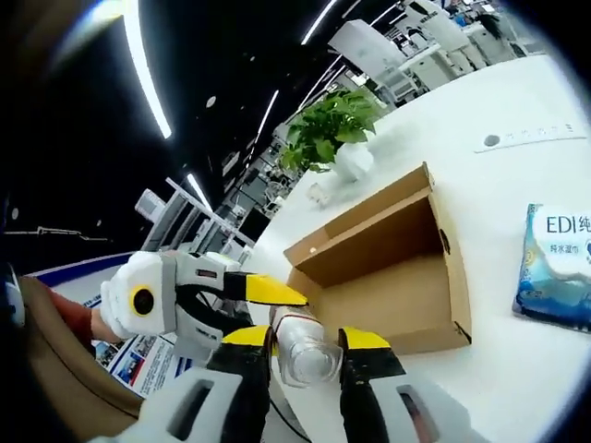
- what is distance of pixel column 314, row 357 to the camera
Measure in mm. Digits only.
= 82
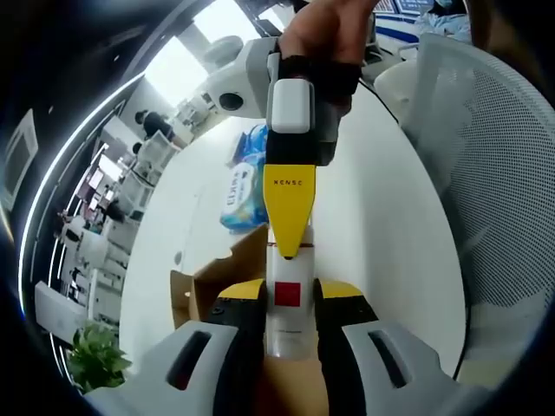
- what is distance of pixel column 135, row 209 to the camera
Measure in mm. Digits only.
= 1995
